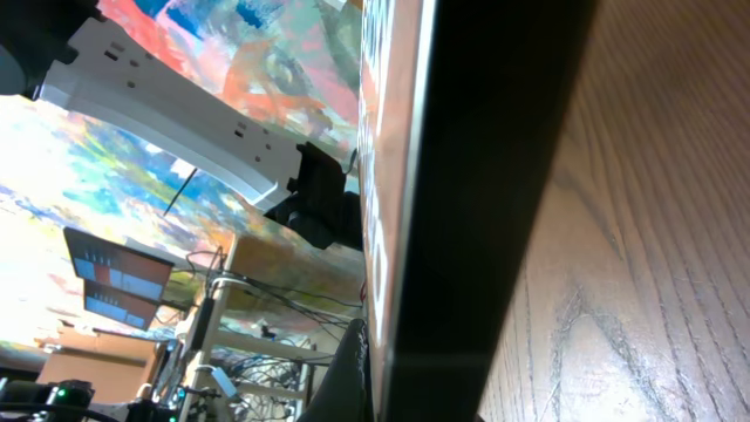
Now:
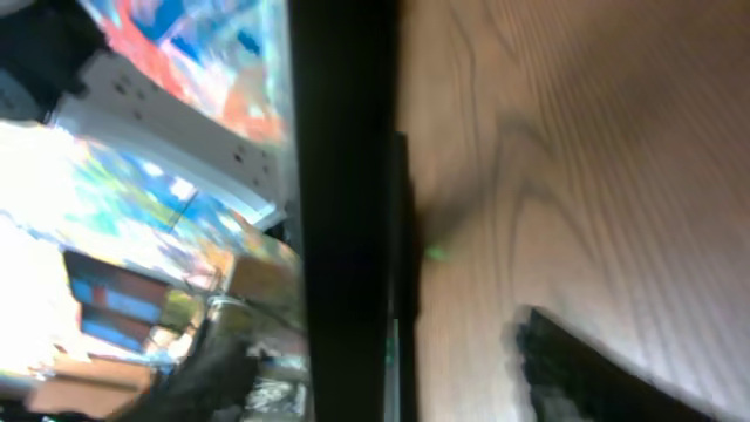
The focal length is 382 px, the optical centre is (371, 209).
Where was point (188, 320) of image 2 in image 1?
[190, 298]
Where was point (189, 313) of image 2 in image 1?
[190, 291]
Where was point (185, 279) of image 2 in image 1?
[187, 257]
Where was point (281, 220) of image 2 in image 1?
[284, 200]
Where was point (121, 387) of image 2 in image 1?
[129, 361]
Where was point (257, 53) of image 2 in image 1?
[257, 25]
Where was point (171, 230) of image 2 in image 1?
[170, 207]
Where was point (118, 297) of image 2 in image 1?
[121, 274]
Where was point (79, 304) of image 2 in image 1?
[81, 280]
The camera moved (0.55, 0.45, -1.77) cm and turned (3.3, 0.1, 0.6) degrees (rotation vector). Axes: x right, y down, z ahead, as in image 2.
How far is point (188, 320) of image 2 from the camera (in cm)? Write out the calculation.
Same point in image 1: (190, 298)
Lens distortion: small
With the camera's turn undone = (190, 298) rotated by (-3.3, -0.1, -0.6) degrees = (187, 324)
Shift in y = 324 - 320 = 4 px, too small to triangulate
Estimated depth ≈ 194.6 cm
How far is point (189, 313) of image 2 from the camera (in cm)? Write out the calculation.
Same point in image 1: (190, 291)
Lens distortion: small
With the camera's turn undone = (190, 291) rotated by (-3.3, -0.1, -0.6) degrees = (188, 316)
Shift in y = 316 - 313 = 3 px, too small to triangulate
Estimated depth ≈ 187.9 cm
